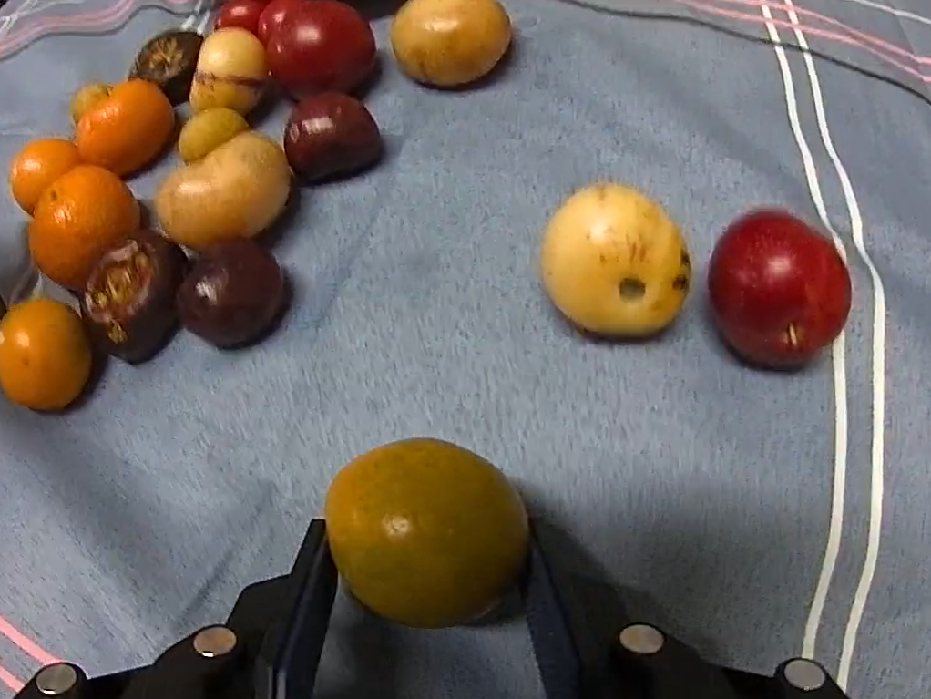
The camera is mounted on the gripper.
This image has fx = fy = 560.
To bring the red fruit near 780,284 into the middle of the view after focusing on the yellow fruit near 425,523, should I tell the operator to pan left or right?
Right.
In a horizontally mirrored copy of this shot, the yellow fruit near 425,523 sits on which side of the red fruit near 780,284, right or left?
Right.
